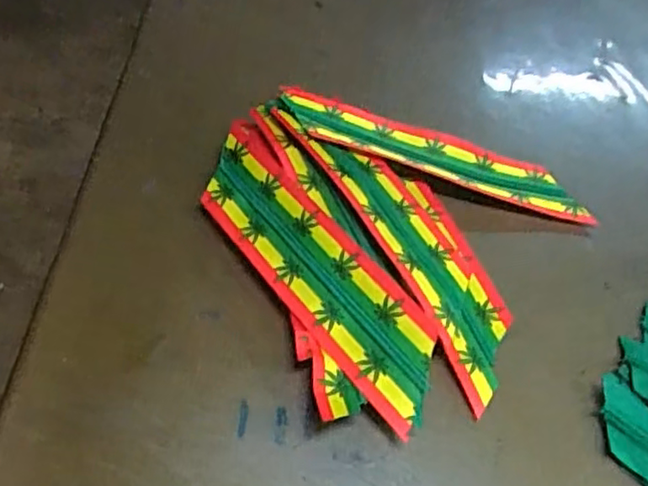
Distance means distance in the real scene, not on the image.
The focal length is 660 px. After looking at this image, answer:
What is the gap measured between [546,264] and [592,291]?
0.027m

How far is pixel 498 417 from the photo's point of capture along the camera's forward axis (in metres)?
0.309

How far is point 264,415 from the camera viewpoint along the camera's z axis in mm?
298

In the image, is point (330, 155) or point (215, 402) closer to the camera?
point (215, 402)

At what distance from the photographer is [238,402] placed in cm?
30.1

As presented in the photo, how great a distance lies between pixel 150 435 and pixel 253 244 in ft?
0.348

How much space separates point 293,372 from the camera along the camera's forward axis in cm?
30.8

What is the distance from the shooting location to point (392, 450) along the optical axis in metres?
0.295

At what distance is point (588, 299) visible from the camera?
0.355m

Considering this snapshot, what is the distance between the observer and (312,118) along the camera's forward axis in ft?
1.274

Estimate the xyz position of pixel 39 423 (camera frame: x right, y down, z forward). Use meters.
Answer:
(-0.125, 0.079, 0.291)

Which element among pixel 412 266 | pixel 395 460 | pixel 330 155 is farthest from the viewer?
pixel 330 155

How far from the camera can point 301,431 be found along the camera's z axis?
0.295 meters

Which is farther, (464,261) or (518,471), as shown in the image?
(464,261)

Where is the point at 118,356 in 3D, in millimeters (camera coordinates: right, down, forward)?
(-99, 54, 317)

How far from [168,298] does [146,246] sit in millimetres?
36

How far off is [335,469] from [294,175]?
15.2 cm

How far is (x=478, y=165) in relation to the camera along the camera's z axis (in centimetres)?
39.6

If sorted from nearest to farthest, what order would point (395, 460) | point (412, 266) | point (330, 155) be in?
point (395, 460) < point (412, 266) < point (330, 155)

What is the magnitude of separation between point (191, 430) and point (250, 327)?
58 millimetres

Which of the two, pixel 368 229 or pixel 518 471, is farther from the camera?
pixel 368 229

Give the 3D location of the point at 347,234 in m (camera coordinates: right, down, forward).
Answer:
(0.012, -0.004, 0.328)

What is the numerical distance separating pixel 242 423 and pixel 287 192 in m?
0.121
